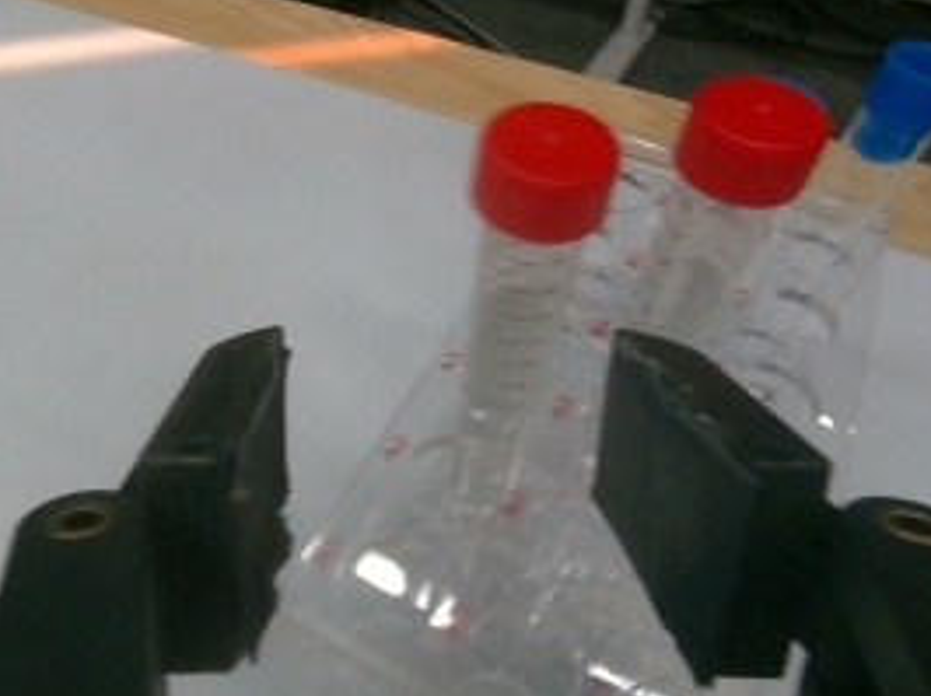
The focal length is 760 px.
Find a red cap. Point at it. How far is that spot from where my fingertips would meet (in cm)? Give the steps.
Where the fingertips would meet: pixel (429, 393), depth ≈ 11.2 cm
Red cap: pixel (547, 148), depth ≈ 10.8 cm
Forward = object depth - fingertip depth = 10.8 - 11.2 = -0.4 cm
Right of the fingertips ≈ 1.6 cm
Down from the fingertips ≈ -3.5 cm
Distance = √(forward² + right² + down²) = √((-0.4)² + 1.6² + (-3.5)²) = 3.9 cm
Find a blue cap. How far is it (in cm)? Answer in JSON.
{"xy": [929, 78], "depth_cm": 14.0}
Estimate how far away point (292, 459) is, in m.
0.223
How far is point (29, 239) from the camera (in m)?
0.285
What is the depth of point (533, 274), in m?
0.119
